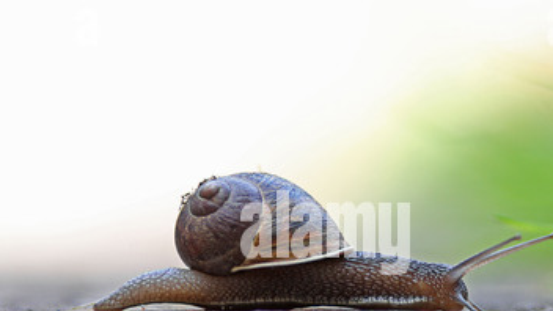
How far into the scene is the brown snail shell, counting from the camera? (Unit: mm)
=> 189
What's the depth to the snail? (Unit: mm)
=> 189
